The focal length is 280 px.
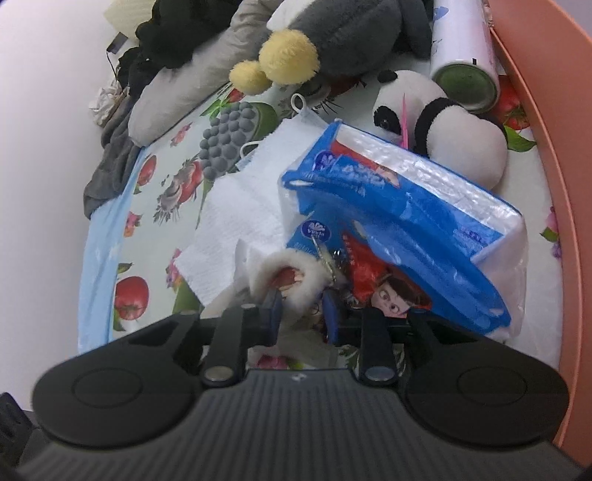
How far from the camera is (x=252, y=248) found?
215 millimetres

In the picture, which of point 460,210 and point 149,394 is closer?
point 149,394

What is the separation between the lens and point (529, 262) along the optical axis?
12.8 centimetres

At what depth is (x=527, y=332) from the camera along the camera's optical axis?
115mm

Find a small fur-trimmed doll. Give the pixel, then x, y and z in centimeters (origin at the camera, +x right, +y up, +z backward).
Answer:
[285, 278], at (-0.9, -2.9, -16.0)

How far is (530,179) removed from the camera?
0.467 feet

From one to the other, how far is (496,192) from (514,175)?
0.067 ft

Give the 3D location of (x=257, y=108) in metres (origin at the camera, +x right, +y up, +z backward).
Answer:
(-0.048, 0.131, -0.277)

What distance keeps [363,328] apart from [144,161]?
0.595 meters

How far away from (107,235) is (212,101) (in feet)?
1.286

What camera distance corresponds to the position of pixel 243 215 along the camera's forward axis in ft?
0.754

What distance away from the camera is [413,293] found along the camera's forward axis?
14.6cm

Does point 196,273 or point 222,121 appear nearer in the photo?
point 196,273

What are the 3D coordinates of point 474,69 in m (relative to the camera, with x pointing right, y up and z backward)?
(0.121, 0.111, -0.139)

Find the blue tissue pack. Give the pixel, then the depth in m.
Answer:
[400, 207], 0.108 m

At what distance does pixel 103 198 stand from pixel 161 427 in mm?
798

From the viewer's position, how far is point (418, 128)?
15.9 cm

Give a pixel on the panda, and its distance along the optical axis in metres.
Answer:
[444,125], 0.142 metres

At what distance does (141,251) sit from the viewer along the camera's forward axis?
37.7cm

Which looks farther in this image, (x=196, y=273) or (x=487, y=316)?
(x=196, y=273)
